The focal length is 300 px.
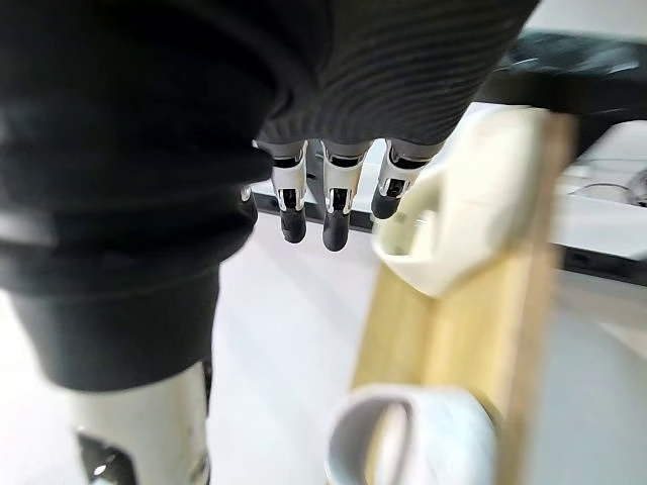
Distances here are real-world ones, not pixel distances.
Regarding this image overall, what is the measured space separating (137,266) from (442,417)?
0.535 ft

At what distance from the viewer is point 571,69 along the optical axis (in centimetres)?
15.8

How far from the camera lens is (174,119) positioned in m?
0.041

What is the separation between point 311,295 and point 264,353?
107mm

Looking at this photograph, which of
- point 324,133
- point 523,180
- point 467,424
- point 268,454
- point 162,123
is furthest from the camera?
point 268,454

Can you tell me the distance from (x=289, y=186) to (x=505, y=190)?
0.462 ft

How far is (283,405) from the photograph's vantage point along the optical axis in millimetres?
412

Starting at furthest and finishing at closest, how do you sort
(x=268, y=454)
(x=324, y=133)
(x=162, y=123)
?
(x=268, y=454) > (x=324, y=133) > (x=162, y=123)

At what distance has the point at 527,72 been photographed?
16.3 centimetres

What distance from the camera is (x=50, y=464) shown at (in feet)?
1.455

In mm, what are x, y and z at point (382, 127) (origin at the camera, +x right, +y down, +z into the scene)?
(16, -31, 74)

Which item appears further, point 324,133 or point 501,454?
point 501,454

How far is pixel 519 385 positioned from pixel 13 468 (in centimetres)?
70.4

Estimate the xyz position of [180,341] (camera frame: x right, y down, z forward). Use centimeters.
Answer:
(-2.3, 1.5, 5.2)

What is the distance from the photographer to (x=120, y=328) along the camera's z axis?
0.149ft

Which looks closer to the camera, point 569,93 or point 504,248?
point 569,93

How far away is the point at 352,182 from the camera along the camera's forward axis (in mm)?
140

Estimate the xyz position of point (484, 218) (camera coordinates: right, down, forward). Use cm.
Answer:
(11.2, -2.4, 20.2)

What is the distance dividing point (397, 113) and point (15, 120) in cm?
6.5

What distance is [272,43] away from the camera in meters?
0.043

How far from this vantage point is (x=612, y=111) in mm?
163

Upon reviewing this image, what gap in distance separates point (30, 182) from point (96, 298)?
1.7 cm

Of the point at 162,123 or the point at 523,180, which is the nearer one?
the point at 162,123
